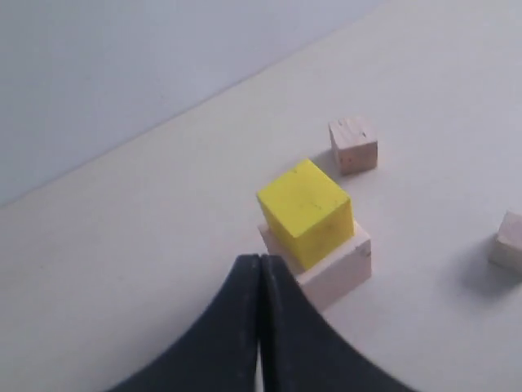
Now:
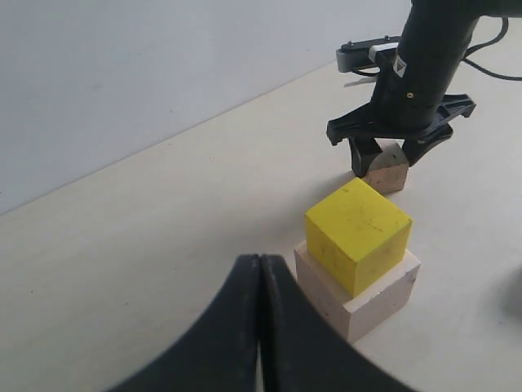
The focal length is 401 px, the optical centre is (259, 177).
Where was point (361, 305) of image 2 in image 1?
[312, 277]
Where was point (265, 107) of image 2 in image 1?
[253, 91]
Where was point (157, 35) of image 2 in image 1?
[137, 28]
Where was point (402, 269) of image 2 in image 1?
[352, 244]
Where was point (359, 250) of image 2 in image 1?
[299, 226]
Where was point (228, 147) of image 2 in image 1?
[215, 131]
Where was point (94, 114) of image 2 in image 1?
[86, 106]
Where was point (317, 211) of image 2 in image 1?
[267, 192]
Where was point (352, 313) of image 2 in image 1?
[302, 284]
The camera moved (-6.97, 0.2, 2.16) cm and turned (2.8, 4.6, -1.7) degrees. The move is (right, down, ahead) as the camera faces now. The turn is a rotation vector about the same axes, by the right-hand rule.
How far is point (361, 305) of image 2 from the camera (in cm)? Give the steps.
Match in image 1: (312, 277)
Lens distortion: small
Without the rotation = (312, 277) rotated by (-2.8, -4.6, 1.7) degrees = (277, 298)
Disparity in x = 277 − 361 = -84 px
Pixels from centre = 277 − 259 = 18 px
Depth = (focal length × move right − pixels from centre × move ahead) / disparity = (401 × (-6.97) − 18 × 2.16) / (-84) = (-2794.97 − 38.88) / (-84) = -2833.85 / (-84) = 33.7 cm
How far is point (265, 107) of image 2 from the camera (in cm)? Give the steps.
Match in image 1: (253, 91)
Lens distortion: small
Without the rotation = (253, 91) rotated by (-2.8, -4.6, 1.7) degrees = (223, 110)
Disparity in x = 223 − 265 = -42 px
Pixels from centre = 223 − 259 = -36 px
Depth = (focal length × move right − pixels from centre × move ahead) / disparity = (401 × (-6.97) − (-36) × 2.16) / (-42) = (-2794.97 − (-77.76)) / (-42) = -2717.21 / (-42) = 64.7 cm
